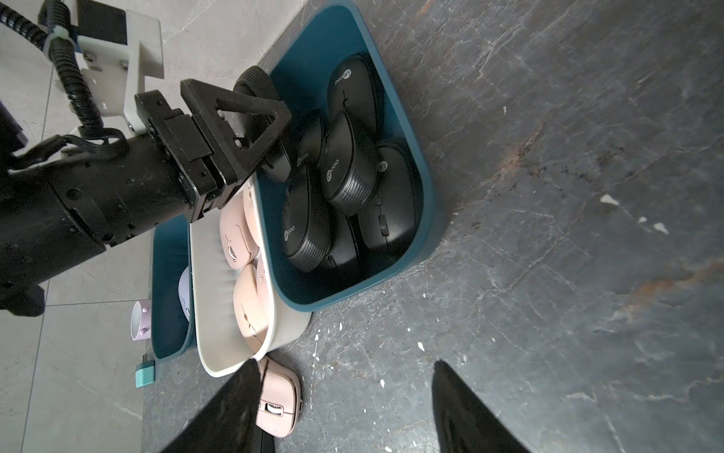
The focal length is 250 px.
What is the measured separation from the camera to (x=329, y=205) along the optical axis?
0.240 metres

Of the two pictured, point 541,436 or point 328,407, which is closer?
point 541,436

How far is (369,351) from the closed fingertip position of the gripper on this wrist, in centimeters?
15.5

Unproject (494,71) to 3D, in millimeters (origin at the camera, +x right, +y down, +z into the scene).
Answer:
(115, -113, 199)

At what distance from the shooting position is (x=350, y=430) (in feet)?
0.788

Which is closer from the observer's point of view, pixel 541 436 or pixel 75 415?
pixel 541 436

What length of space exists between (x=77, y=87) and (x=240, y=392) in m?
0.185

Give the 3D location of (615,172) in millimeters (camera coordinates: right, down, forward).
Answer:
(159, -30, 150)

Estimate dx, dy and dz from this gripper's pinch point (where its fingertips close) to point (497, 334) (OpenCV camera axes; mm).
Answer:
(104, 20, 82)

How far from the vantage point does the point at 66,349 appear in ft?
1.895

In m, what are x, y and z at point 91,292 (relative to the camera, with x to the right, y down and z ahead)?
(-0.646, 0.154, 0.638)

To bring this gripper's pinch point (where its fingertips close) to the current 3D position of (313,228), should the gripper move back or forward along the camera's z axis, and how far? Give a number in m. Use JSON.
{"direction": "forward", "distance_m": 0.120}

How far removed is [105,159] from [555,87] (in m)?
0.291

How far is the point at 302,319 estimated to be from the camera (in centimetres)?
26.9

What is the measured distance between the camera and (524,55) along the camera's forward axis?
0.187 metres

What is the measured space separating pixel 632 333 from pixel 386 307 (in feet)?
0.503

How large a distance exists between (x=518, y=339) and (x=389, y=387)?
11.1 centimetres

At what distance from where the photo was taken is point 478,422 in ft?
0.213

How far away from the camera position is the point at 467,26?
0.711 ft

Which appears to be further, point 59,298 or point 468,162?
point 59,298

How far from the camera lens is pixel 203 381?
42.8cm

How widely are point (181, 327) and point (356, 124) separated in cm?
44.9

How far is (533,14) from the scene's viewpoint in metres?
0.187

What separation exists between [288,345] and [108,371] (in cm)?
62.7

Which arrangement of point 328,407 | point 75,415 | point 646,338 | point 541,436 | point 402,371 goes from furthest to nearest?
1. point 75,415
2. point 328,407
3. point 402,371
4. point 541,436
5. point 646,338

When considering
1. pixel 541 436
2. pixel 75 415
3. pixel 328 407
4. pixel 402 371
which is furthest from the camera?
pixel 75 415

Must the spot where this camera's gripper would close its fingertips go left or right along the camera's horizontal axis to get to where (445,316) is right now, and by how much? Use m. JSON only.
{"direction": "right", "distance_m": 0.076}
